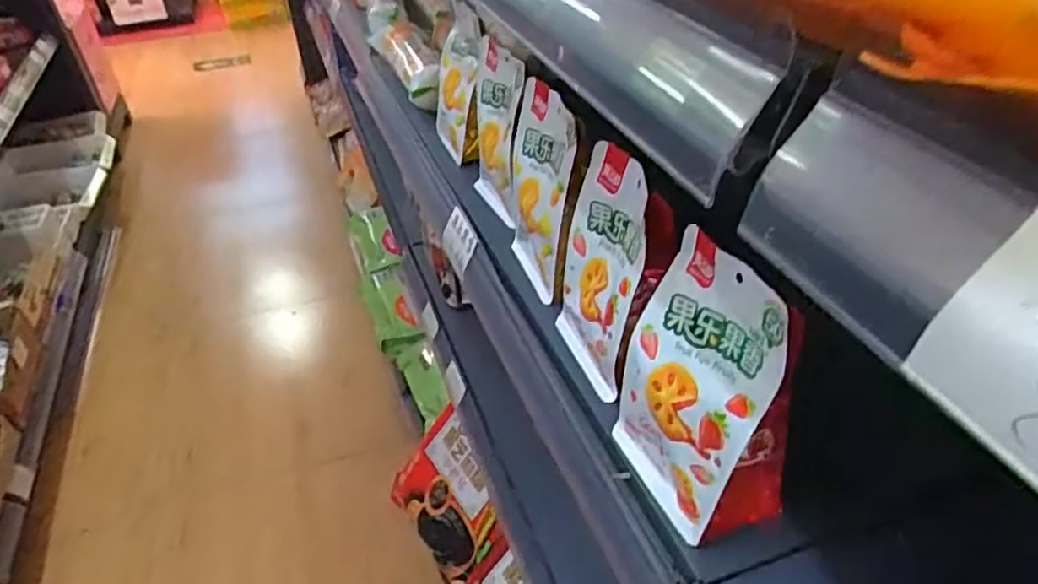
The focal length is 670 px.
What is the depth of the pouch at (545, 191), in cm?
54.8
